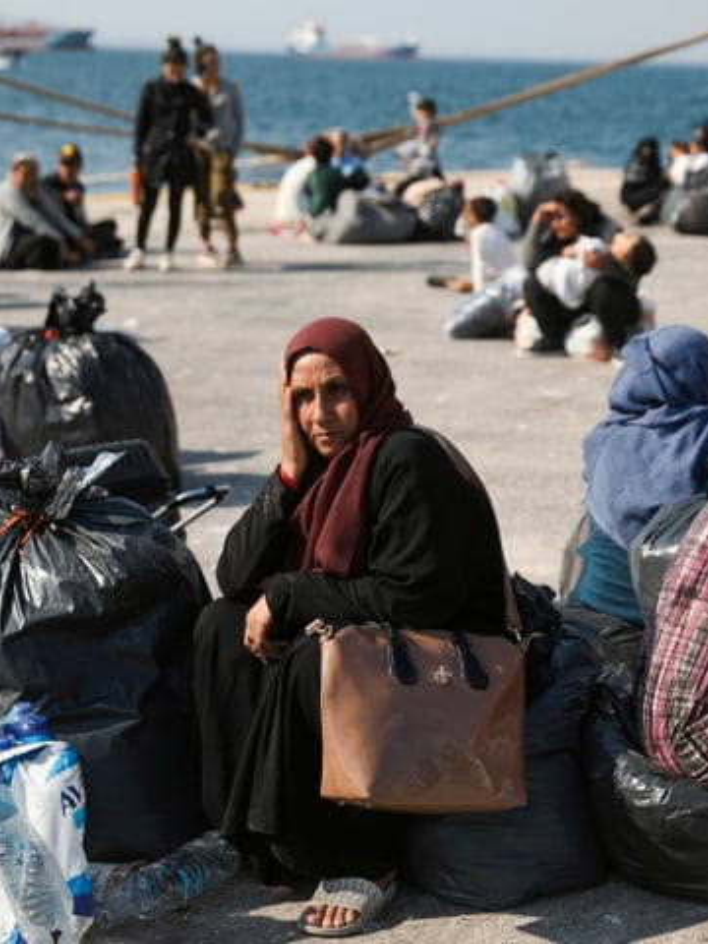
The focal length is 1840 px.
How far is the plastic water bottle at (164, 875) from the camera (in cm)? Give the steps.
Opposite edges: (94, 898), (239, 860)
Actual size ≈ 31.7 cm
Apparent size = √((239 - 94)² + (898 - 860)²) = 150 px
Distance from the camera = focal length × actual size / apparent size = 1840 × 31.7 / 150 = 388.9 cm
